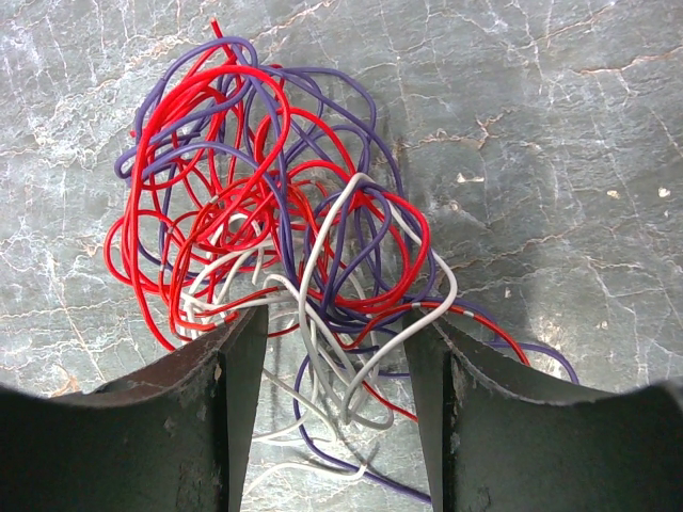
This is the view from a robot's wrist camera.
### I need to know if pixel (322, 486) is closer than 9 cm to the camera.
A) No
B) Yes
A)

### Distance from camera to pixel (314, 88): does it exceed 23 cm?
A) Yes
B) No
B)

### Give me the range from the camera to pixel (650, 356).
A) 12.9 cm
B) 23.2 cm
A)

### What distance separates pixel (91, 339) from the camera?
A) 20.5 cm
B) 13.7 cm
A)

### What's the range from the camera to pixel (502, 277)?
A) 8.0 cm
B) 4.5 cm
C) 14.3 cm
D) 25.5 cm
C)

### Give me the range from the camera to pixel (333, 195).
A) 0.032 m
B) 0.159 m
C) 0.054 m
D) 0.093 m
B)

